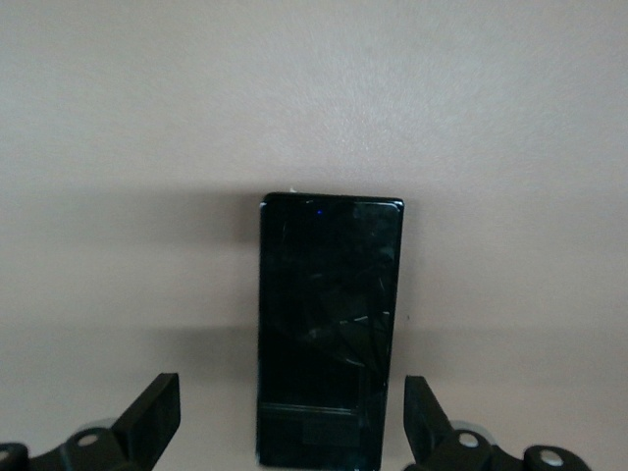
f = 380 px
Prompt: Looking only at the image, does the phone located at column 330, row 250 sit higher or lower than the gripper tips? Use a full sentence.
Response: The phone located at column 330, row 250 is higher in the image.

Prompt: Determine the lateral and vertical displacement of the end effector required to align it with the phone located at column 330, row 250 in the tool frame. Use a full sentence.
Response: It's 17 mm to the right and 55 mm up in the gripper's frame.

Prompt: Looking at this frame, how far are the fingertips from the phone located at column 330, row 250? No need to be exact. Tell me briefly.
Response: Roughly 63 mm.

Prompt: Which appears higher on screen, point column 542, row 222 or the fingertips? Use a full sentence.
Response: Point column 542, row 222 is higher in the 2D image.

